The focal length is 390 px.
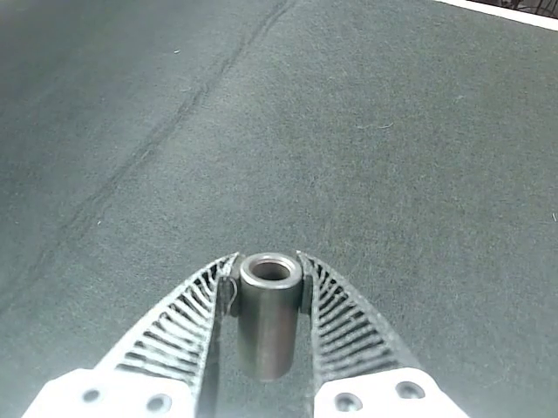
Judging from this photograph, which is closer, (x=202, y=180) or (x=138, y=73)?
(x=202, y=180)

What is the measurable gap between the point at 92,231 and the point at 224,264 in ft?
0.574

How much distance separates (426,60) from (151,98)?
0.226 m

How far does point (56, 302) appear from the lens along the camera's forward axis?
24.2 cm

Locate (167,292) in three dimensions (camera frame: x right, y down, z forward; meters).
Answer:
(-0.065, 0.053, 0.238)

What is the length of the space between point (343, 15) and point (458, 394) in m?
0.314

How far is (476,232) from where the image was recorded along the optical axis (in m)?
0.237

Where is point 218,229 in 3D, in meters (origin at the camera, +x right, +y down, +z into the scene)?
(-0.037, 0.017, 0.257)

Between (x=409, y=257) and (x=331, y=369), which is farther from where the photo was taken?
(x=409, y=257)

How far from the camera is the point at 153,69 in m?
0.350

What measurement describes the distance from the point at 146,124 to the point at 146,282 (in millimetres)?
135

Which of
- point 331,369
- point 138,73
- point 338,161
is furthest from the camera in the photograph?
point 138,73

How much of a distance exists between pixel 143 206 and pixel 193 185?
37 mm

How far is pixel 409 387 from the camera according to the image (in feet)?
0.258

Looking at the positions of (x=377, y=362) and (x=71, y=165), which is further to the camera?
(x=71, y=165)

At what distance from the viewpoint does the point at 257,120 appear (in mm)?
304

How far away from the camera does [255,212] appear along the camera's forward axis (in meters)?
0.260

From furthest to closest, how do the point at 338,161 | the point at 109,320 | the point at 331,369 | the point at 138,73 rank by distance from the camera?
the point at 138,73
the point at 338,161
the point at 109,320
the point at 331,369

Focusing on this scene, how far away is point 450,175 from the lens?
0.260 meters

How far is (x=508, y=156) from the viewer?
0.263m

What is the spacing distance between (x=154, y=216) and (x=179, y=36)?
0.196m

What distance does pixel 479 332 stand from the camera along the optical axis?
0.207 m

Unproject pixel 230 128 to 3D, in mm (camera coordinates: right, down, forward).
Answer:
(-35, -58, 303)
